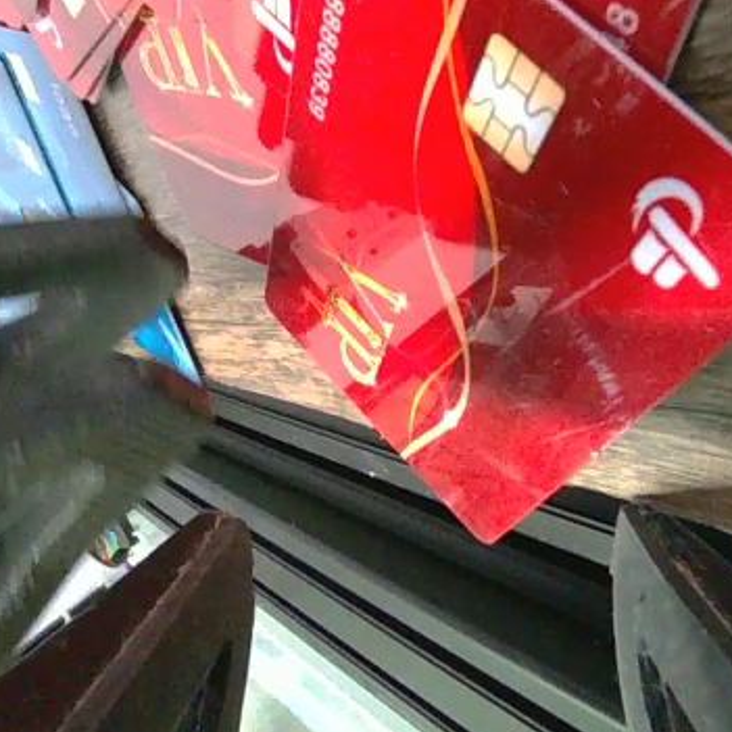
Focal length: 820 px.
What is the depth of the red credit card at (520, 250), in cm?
8.6
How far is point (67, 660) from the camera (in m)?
0.06
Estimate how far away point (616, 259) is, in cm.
7.2
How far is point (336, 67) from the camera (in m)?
0.09
